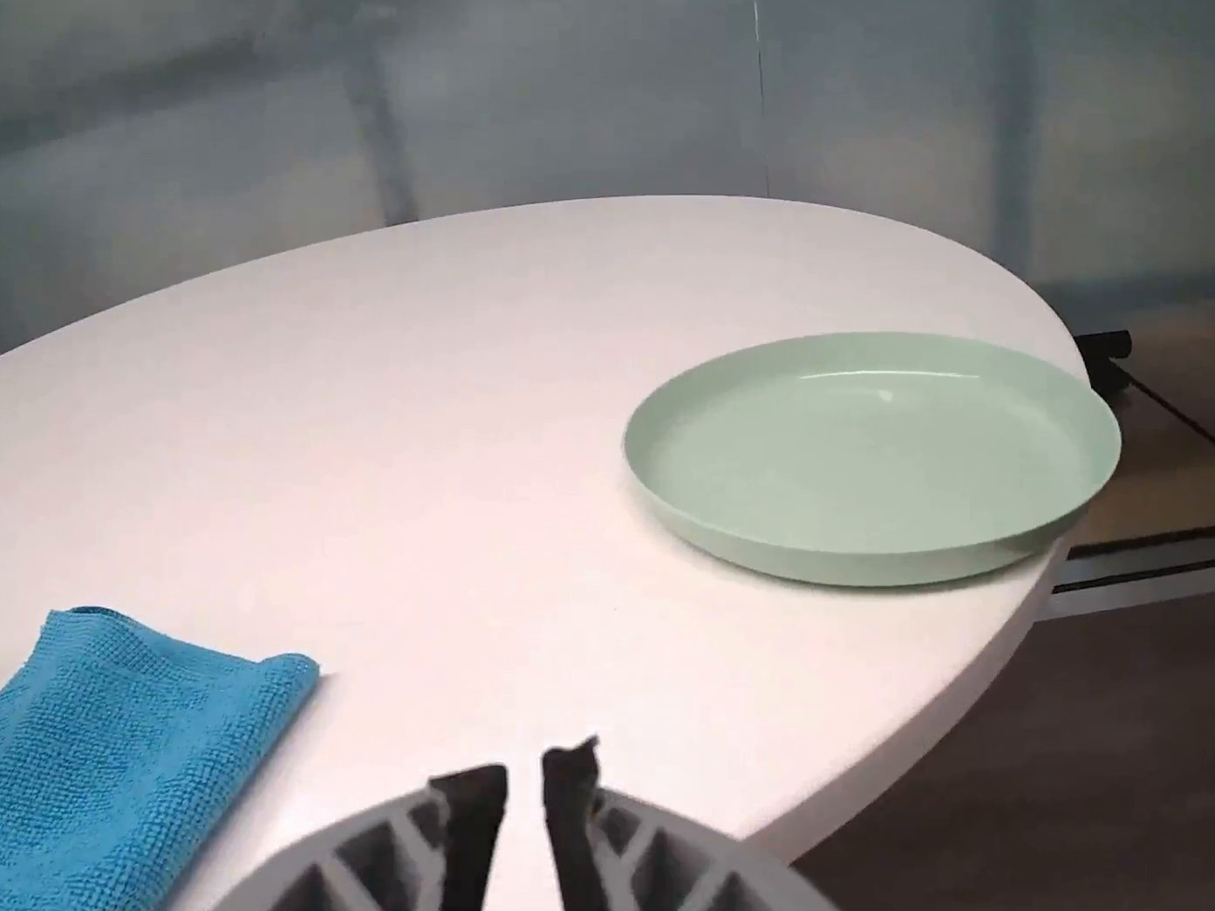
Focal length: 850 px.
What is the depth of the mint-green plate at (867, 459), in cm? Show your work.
True size ≈ 17.7 cm
Edge pixels: (626, 459), (1117, 459)
Size in pixels = 1117 − 626 = 491 px
Distance = focal length × true size / size in pixels = 850 × 17.7 / 491 = 30.6 cm
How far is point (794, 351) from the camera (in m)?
0.40
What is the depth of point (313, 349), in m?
0.60
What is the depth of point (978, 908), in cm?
88.9
